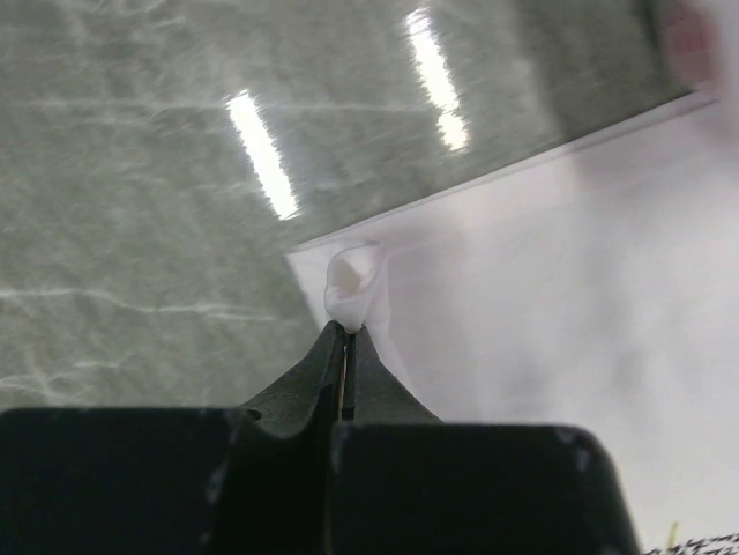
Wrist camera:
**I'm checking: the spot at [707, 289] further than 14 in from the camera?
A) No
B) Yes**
A

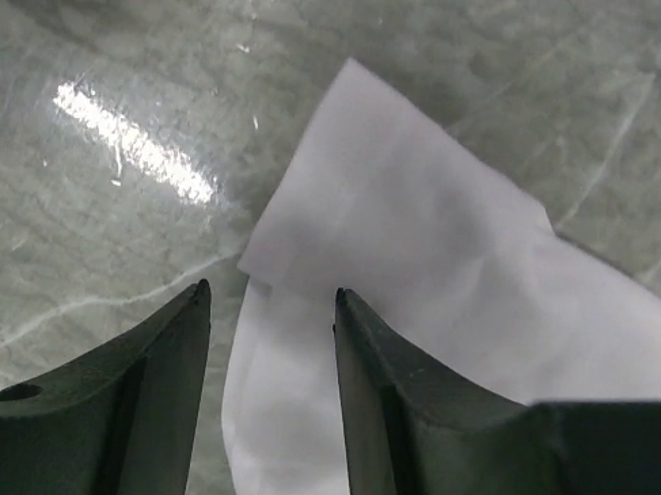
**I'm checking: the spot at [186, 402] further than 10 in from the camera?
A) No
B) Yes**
A

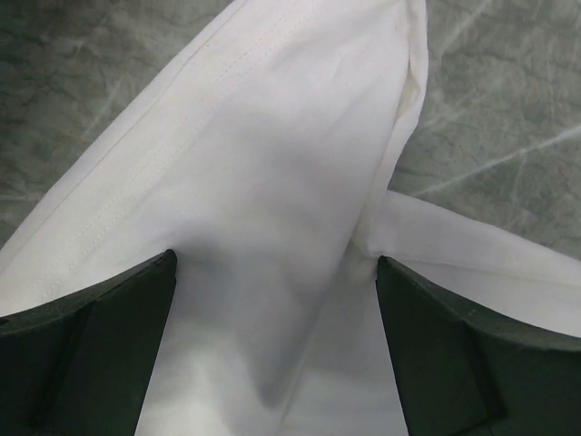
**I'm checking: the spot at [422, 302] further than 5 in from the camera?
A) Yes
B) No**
B

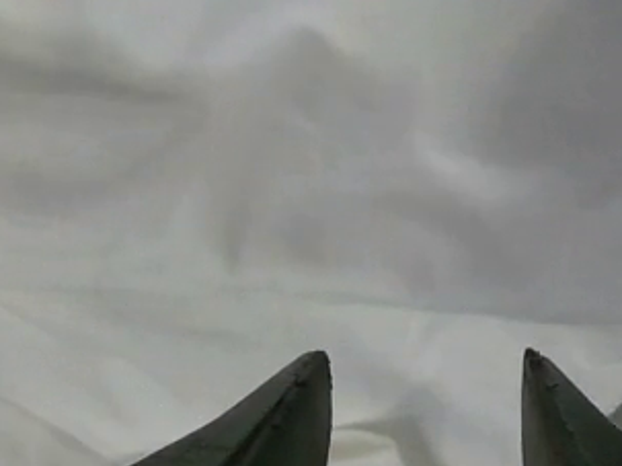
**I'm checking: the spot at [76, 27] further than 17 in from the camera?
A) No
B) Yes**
A

